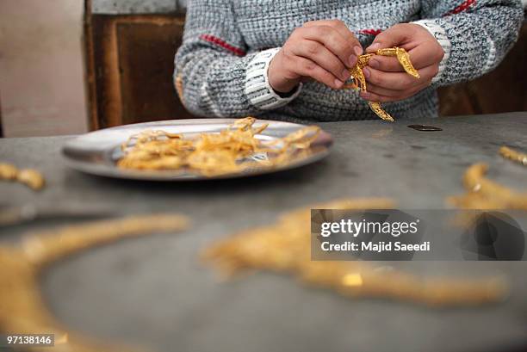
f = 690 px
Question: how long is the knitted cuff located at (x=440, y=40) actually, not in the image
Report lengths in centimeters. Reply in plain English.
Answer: In real life, the knitted cuff located at (x=440, y=40) is about 8.8 centimeters long.

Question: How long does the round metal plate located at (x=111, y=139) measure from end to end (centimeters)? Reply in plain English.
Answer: Judging from the image, the round metal plate located at (x=111, y=139) is about 31.1 centimeters long.

